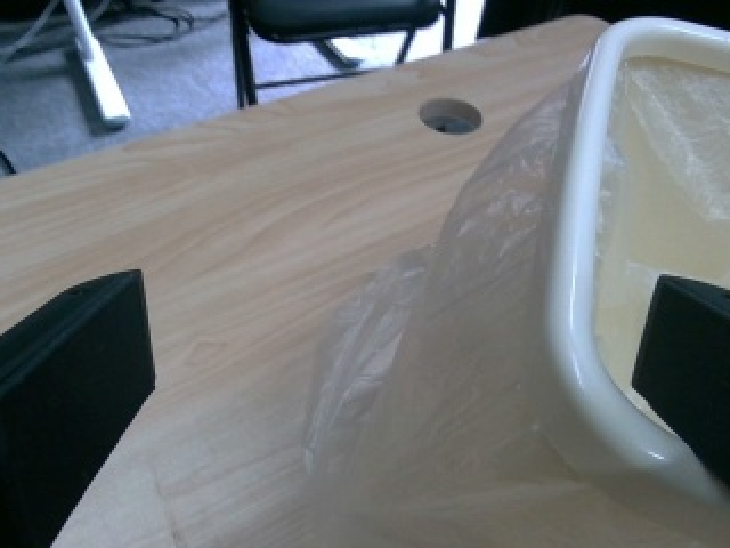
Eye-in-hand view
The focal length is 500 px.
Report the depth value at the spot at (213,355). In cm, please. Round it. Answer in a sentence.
From the lens, the spot at (213,355) is about 25 centimeters away.
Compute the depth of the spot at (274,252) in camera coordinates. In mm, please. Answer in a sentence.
Seen from the camera, the spot at (274,252) lies at a depth of 294 millimeters.
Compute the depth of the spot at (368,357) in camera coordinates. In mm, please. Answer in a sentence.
The spot at (368,357) lies at roughly 253 millimeters from the camera.
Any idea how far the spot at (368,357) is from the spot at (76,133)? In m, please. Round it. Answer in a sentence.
The real-world distance between the spot at (368,357) and the spot at (76,133) is approximately 1.39 meters.
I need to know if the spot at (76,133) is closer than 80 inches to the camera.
yes
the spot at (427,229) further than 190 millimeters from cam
yes
